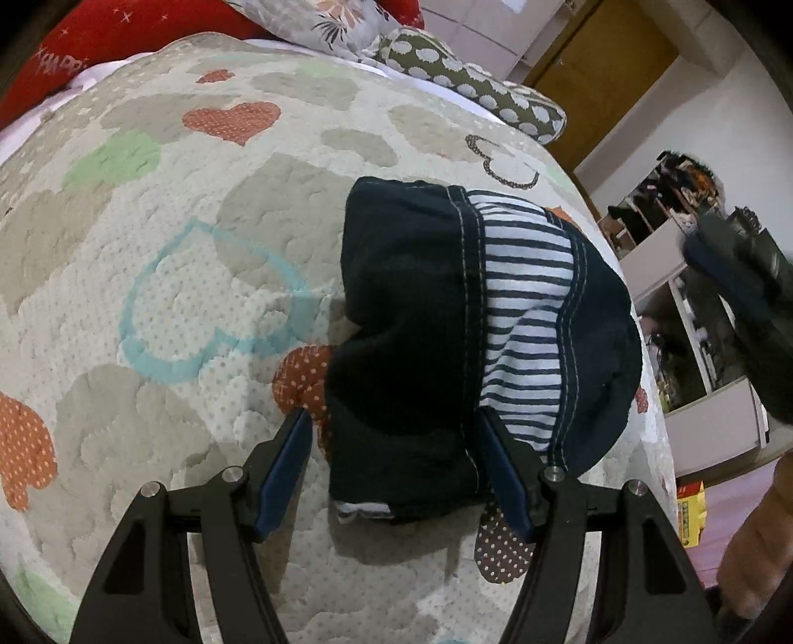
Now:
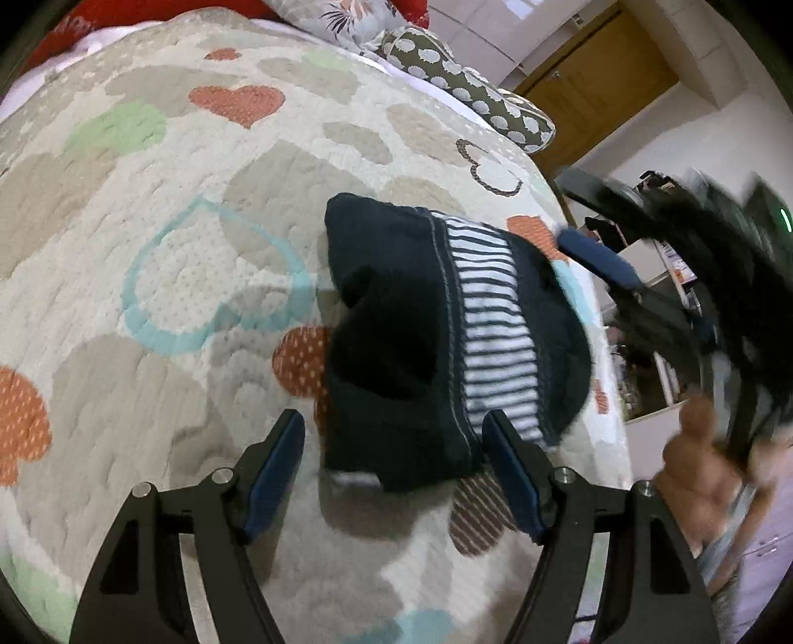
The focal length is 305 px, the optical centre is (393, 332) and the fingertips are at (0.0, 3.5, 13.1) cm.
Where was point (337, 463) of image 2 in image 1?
[343, 495]
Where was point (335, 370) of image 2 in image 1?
[341, 391]
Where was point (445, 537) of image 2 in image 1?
[471, 565]
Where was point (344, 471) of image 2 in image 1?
[350, 502]
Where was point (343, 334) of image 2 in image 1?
[348, 350]
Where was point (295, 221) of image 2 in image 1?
[293, 234]
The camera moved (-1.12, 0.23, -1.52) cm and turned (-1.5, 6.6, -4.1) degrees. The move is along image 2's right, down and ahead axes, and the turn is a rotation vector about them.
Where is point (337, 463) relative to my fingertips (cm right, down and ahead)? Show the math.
Match in image 1: (343, 495)
Lens distortion: large, but it mostly cancels out here
Without the rotation = (343, 495) rotated by (1.5, -6.6, 4.1) degrees = (295, 484)
Shift in x = 295 − 337 = -42 px
Pixels from centre = 295 − 393 = -98 px
Depth = (focal length × move right − pixels from centre × move ahead) ÷ shift = (305 × (-1.12) − (-98) × (-1.52)) ÷ (-42) = (-341.6 − 148.96) ÷ (-42) = -490.56 ÷ (-42) = 11.7 cm
Right of the camera ≈ -2.3 cm
Down from the camera ≈ 5.4 cm
Offset = (right, down, depth) − fingertips = (-2.3, 5.4, 11.7) − (0.0, 3.5, 13.1) = (-2.3, 1.9, -1.4) cm
Between the fingers? maybe
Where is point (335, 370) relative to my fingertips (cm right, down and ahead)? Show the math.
Match in image 1: (341, 391)
Lens distortion: small
Without the rotation = (341, 391) rotated by (1.5, -6.6, 4.1) degrees = (300, 379)
Shift in x = 300 − 335 = -35 px
Pixels from centre = 300 − 393 = -93 px
Depth = (focal length × move right − pixels from centre × move ahead) ÷ shift = (305 × (-1.12) − (-93) × (-1.52)) ÷ (-35) = (-341.6 − 141.36) ÷ (-35) = -482.96 ÷ (-35) = 13.8 cm
Right of the camera = (x − centre x) × depth ÷ focal length = (335 − 393) × 13.8 ÷ 305 = -2.6 cm
Down from the camera = (y − centre y) × depth ÷ focal length = (370 − 332) × 13.8 ÷ 305 = 1.7 cm
Offset = (right, down, depth) − fingertips = (-2.6, 1.7, 13.8) − (0.0, 3.5, 13.1) = (-2.6, -1.8, 0.7) cm
Between the fingers? maybe
